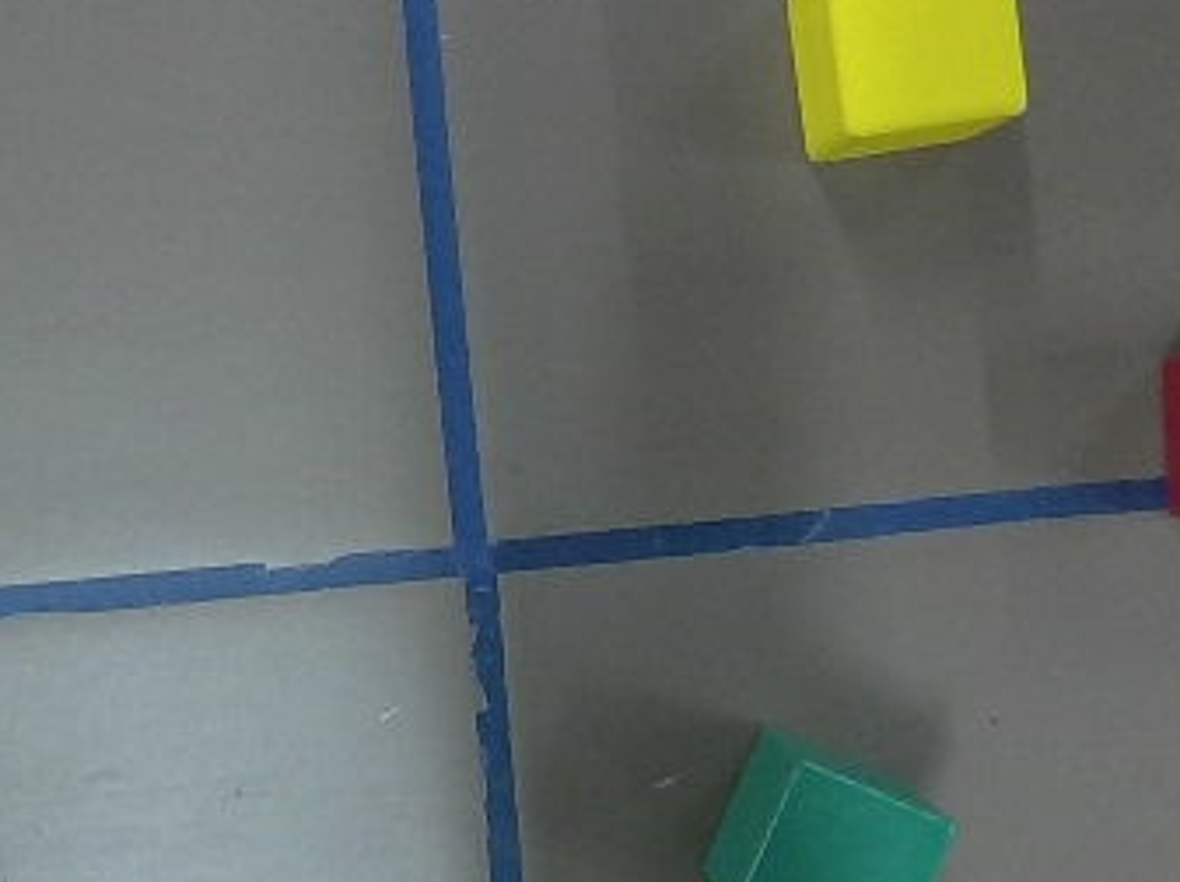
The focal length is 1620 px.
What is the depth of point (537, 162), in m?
0.476
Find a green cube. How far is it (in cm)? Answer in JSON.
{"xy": [824, 862], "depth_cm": 45.0}
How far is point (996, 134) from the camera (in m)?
0.480
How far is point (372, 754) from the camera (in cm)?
49.3
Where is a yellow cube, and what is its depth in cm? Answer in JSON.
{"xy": [901, 22], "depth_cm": 43.0}
